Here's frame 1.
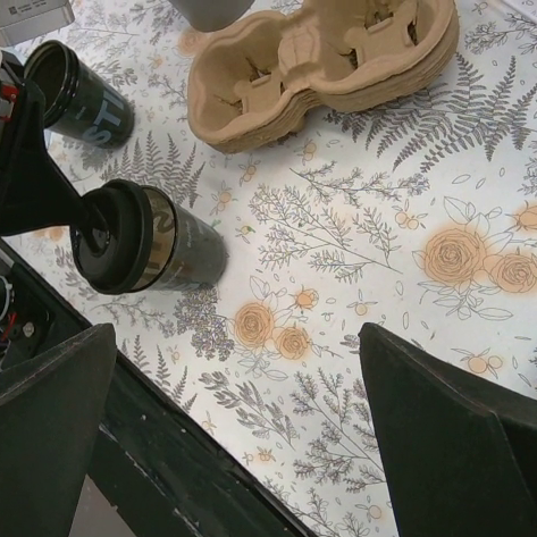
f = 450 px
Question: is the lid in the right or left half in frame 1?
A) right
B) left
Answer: B

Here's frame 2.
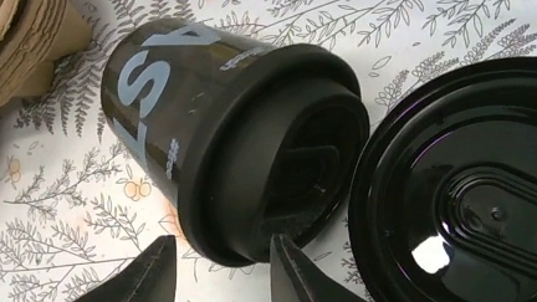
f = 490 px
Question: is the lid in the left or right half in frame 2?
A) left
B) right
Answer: B

